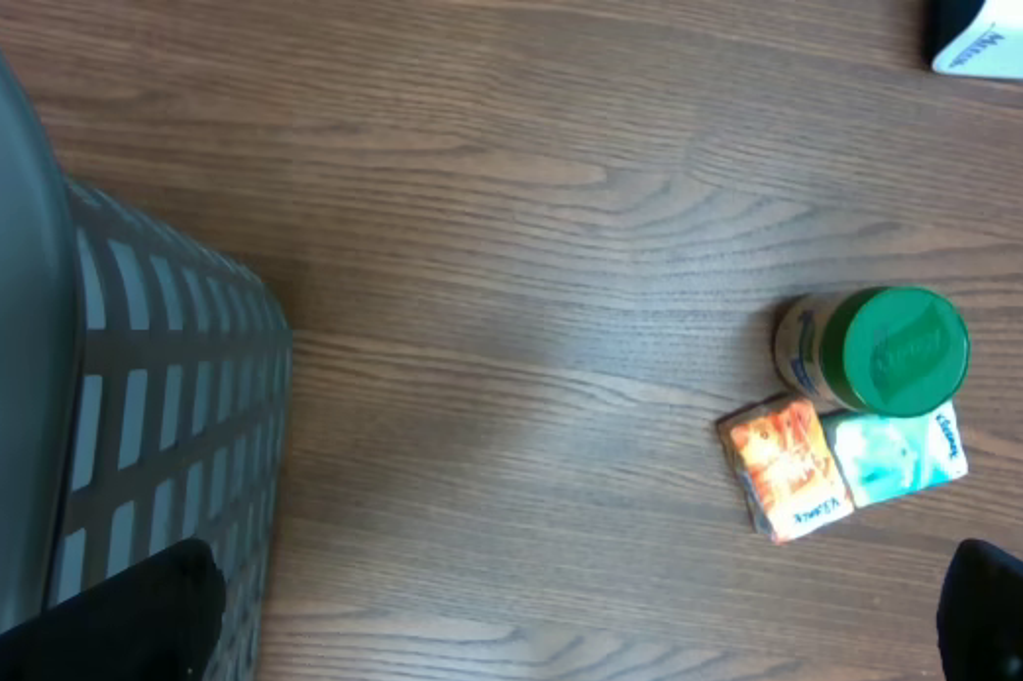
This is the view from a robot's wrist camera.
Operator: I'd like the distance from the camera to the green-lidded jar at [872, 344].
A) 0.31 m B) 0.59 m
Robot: A) 0.31 m
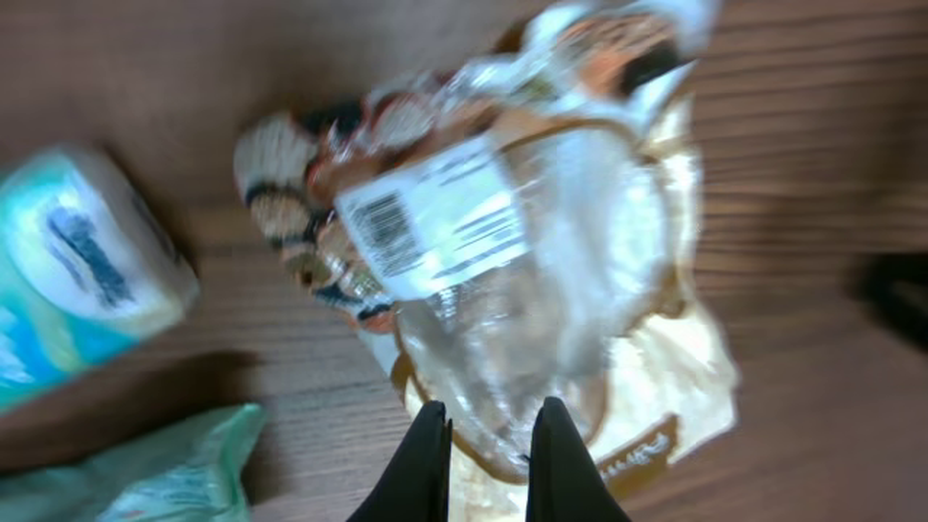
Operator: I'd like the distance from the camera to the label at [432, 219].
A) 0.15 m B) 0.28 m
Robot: A) 0.15 m
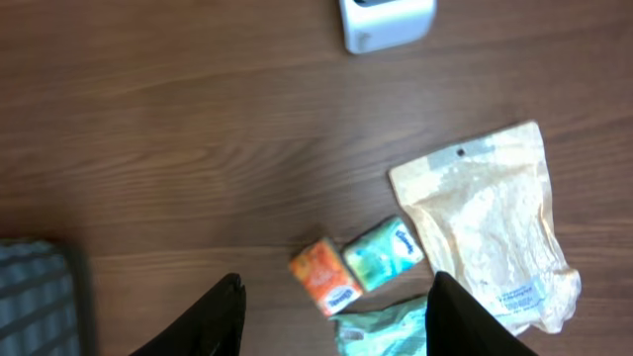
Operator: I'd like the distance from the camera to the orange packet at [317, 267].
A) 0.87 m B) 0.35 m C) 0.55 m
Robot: B) 0.35 m
